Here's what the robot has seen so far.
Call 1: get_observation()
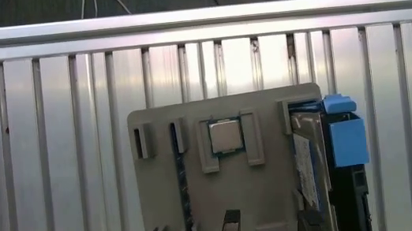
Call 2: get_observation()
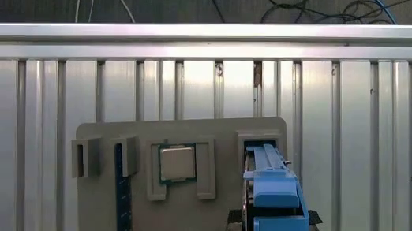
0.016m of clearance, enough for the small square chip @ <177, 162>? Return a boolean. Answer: False
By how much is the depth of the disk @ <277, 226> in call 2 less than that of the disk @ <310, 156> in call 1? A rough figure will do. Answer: 0.11m.
